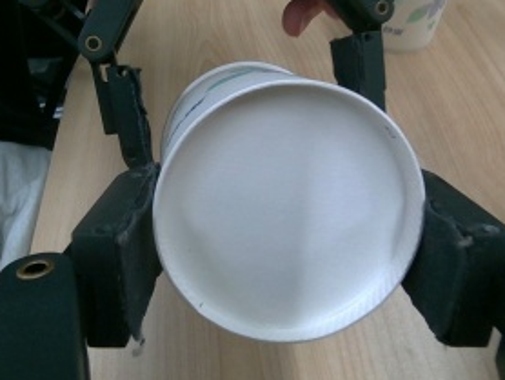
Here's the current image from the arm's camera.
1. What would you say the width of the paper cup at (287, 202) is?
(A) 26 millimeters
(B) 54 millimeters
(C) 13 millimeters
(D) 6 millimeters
B
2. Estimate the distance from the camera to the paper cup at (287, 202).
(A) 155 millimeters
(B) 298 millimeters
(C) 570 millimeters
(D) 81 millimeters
D
